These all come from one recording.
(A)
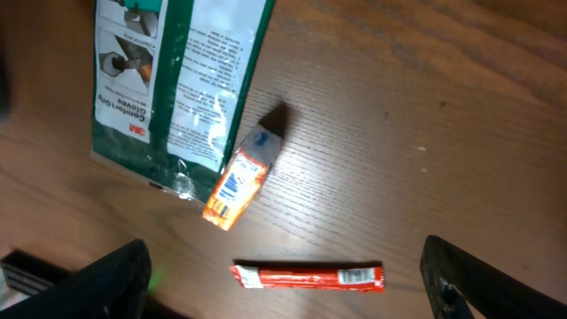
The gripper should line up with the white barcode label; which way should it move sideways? right
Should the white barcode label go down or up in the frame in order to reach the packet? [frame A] up
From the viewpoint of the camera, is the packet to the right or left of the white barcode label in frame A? left
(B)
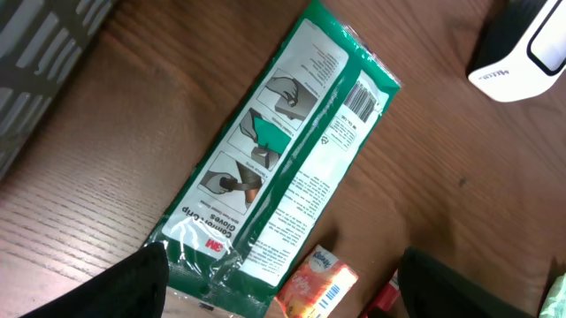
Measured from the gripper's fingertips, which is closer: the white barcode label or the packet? the packet
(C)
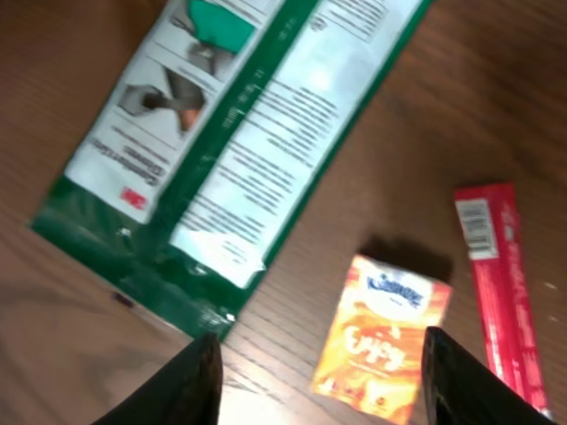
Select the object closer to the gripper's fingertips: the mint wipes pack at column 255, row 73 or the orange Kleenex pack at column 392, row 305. the orange Kleenex pack
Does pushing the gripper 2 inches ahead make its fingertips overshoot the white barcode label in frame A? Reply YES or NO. NO
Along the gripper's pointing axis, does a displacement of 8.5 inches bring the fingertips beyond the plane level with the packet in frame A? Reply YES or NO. YES
